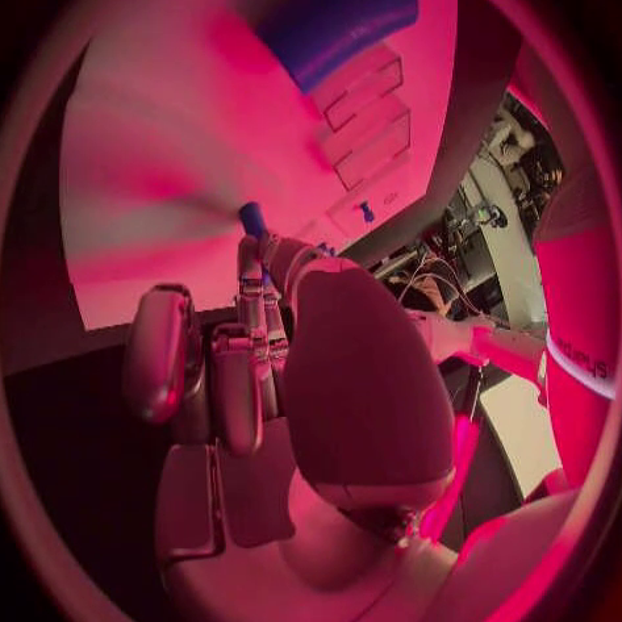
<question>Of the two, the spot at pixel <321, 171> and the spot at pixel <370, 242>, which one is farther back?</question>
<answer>spot at pixel <370, 242></answer>
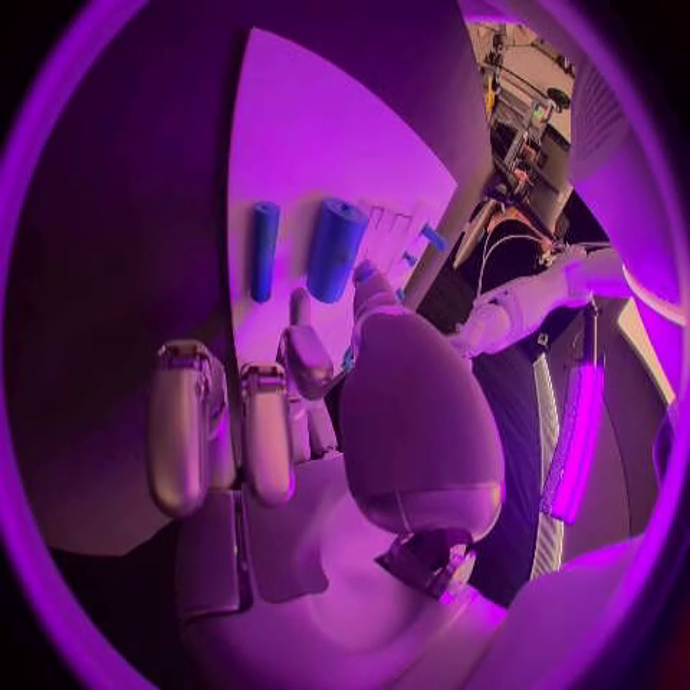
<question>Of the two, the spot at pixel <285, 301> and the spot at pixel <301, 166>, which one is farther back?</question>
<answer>spot at pixel <285, 301></answer>
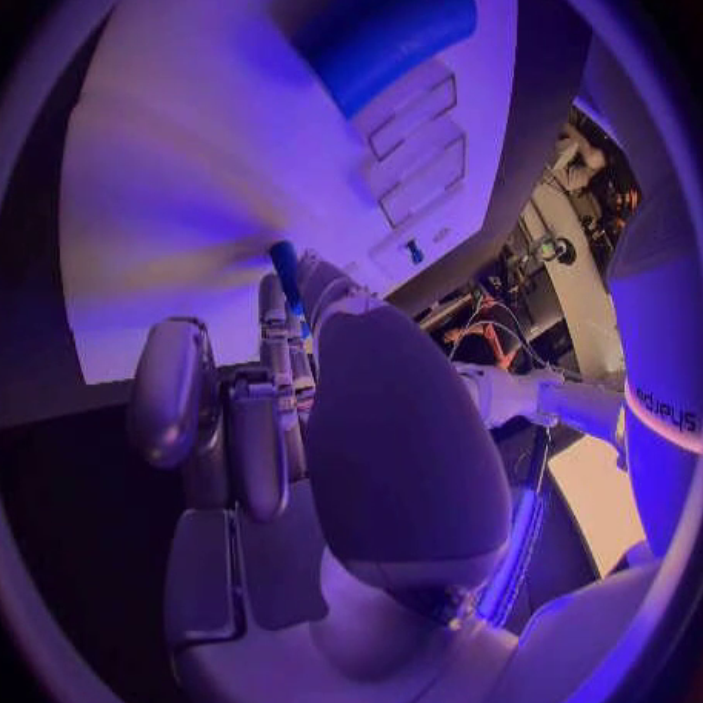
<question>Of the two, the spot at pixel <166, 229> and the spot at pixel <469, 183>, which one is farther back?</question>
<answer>spot at pixel <469, 183></answer>
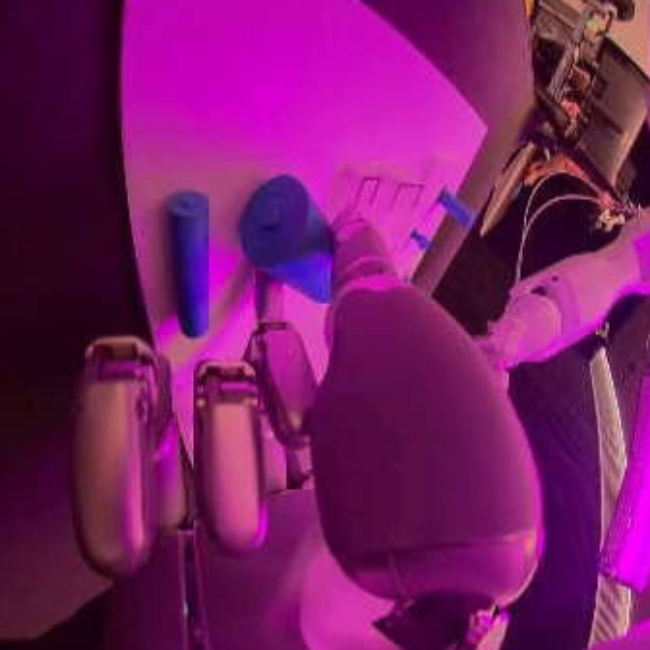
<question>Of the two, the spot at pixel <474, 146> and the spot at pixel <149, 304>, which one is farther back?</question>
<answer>spot at pixel <474, 146></answer>
